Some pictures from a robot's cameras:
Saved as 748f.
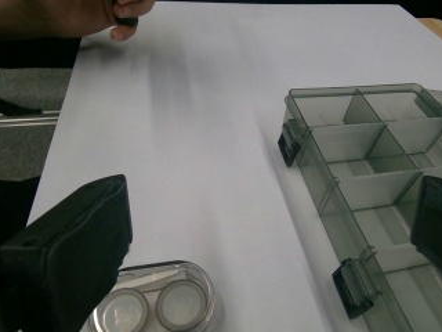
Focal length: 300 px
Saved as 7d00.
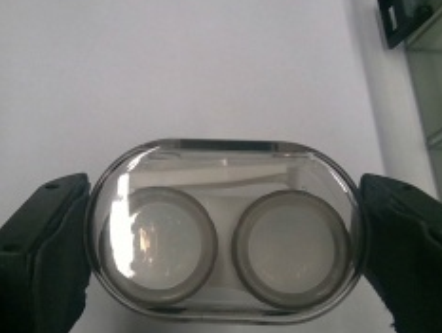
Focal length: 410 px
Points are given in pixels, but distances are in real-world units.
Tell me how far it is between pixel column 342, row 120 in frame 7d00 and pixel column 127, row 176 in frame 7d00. ~0.120 m.
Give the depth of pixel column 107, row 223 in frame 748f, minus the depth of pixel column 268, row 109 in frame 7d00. -0.096 m.
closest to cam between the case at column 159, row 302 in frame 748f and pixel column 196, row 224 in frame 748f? The case at column 159, row 302 in frame 748f.
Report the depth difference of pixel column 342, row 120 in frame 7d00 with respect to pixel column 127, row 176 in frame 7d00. ~0.095 m.
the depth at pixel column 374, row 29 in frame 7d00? ~0.199 m.
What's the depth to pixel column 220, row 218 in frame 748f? ~0.212 m.
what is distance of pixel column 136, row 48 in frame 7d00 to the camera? ~0.171 m.
